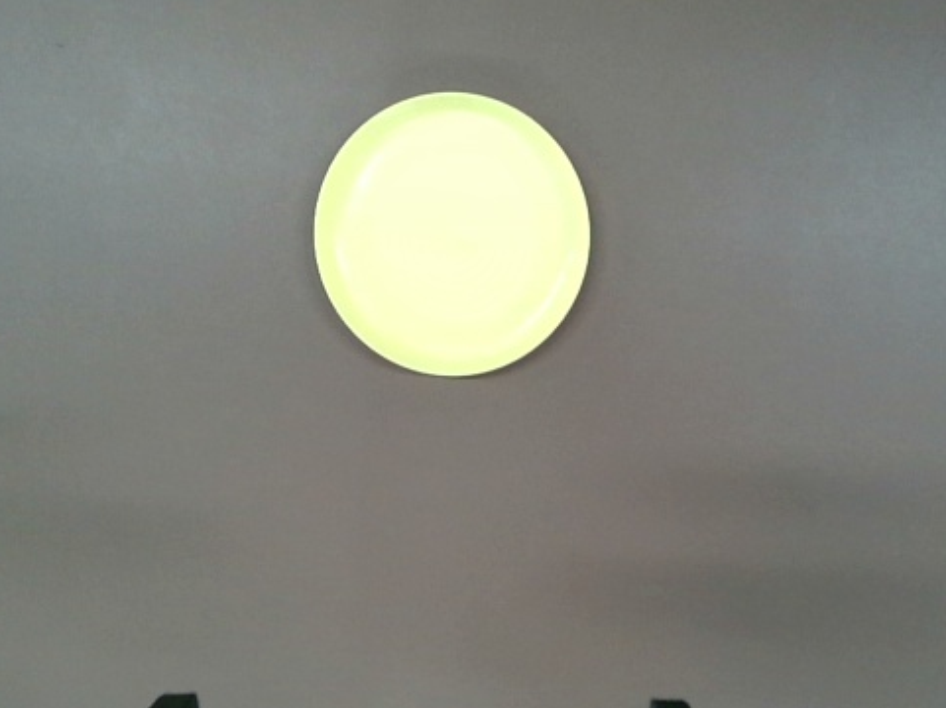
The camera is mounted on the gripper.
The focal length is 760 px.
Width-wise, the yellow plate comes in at 188 mm.
